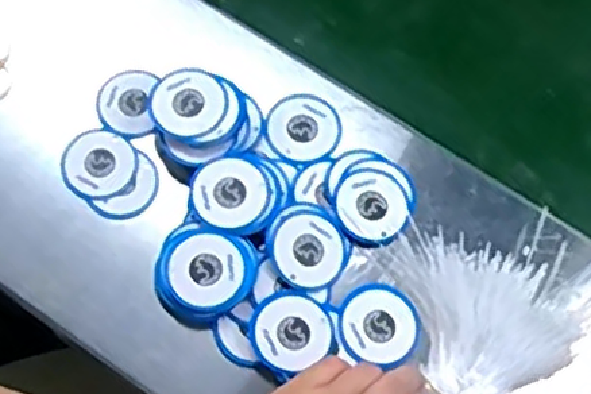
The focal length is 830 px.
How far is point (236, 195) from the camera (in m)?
0.502
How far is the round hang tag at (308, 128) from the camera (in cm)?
53.2
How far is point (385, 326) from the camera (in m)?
0.494
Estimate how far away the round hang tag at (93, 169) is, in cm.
52.8
